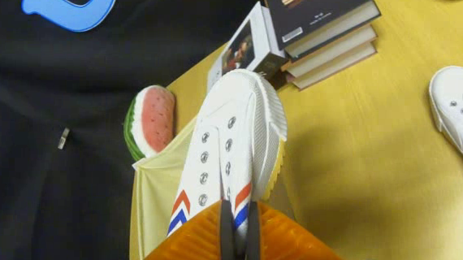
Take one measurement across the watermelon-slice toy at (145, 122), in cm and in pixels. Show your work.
True size ≈ 14.2 cm
Edge pixels: (124, 122), (175, 122)
Size in the image = 175 − 124 = 51 px
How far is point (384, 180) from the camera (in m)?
0.317
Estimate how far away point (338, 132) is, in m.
0.408
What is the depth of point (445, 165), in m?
0.263
